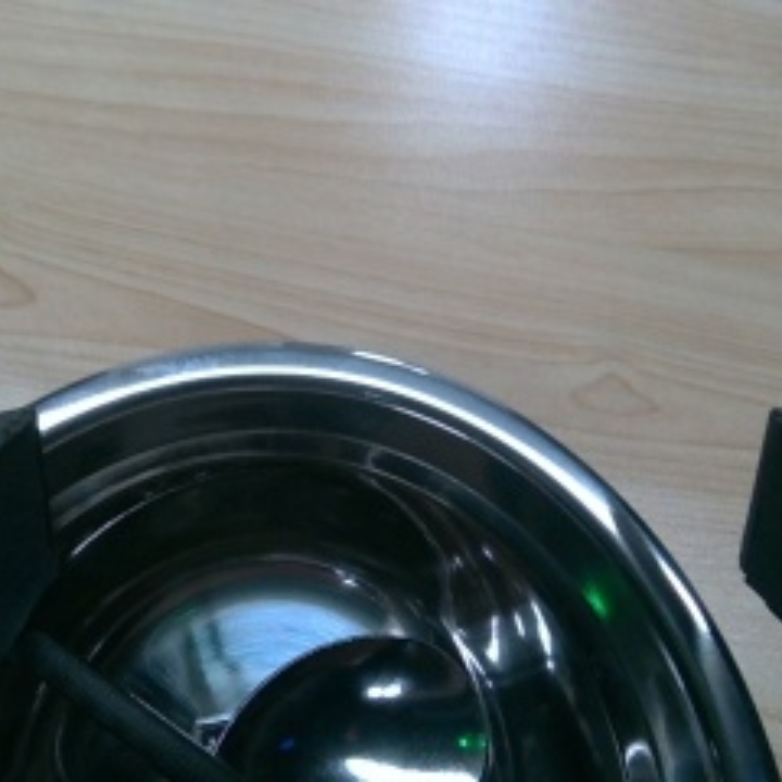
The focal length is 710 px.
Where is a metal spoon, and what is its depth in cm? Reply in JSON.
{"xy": [369, 715], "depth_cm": 12.4}
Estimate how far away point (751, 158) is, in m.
0.21
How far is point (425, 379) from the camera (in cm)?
11.7
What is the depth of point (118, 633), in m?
0.13
